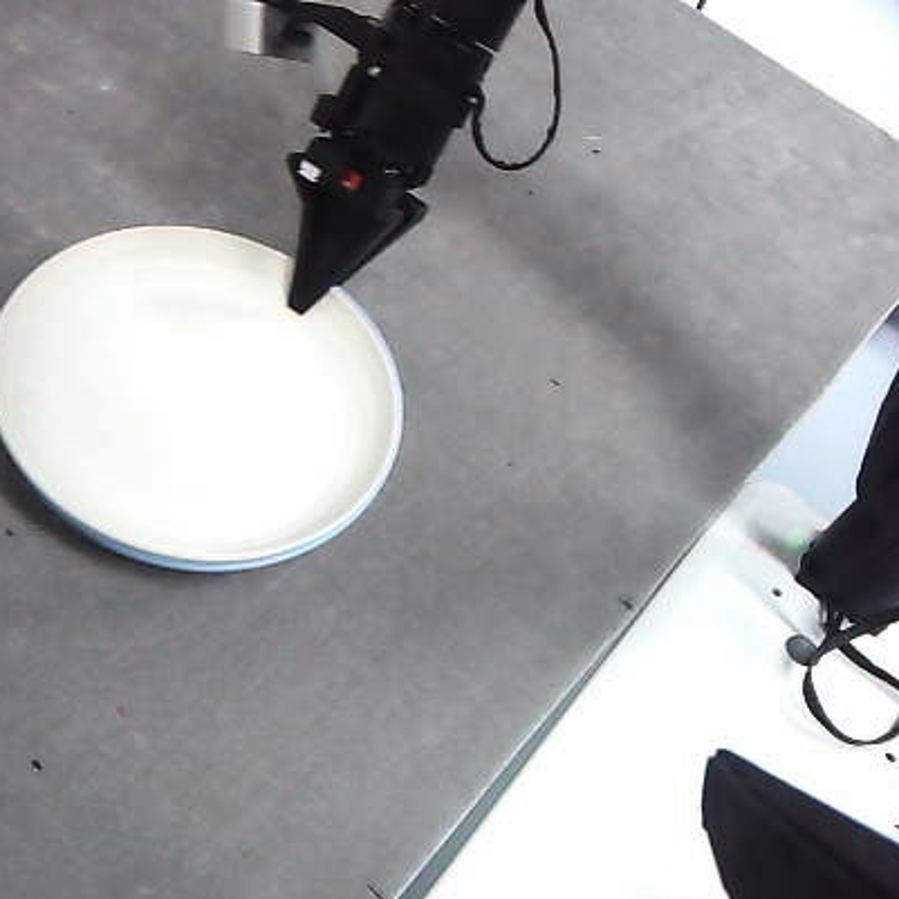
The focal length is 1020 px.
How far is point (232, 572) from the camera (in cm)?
52.0
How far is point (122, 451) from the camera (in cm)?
52.9
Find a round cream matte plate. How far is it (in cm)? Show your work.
Position in the image: (207, 427)
Edge pixels: (16, 291), (366, 506)
Apparent span = sqrt((366 - 16)**2 + (506 - 291)**2) = 411 px
Physical span ~ 22.2 cm
Depth = focal length * physical span / apparent span = 1020 * 22.2 / 411 = 55.1 cm
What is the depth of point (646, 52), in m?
0.901
